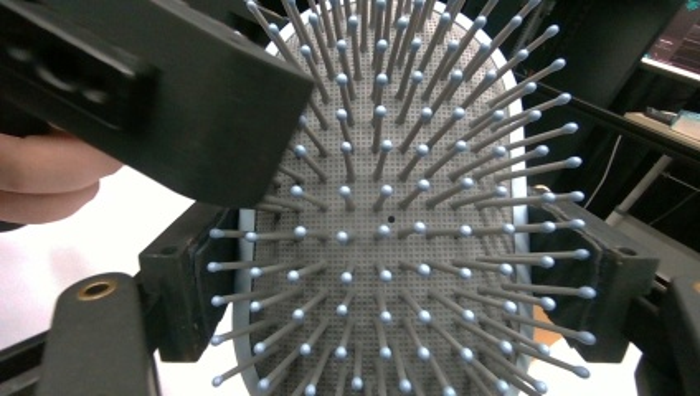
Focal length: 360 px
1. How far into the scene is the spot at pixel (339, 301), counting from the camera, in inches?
Close to 3 in.
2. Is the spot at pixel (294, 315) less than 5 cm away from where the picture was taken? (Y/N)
N
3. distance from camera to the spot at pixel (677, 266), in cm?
I'd say 132 cm.
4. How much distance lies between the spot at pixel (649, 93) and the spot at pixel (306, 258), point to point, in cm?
Straight line: 196 cm.
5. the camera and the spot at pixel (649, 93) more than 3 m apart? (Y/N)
N
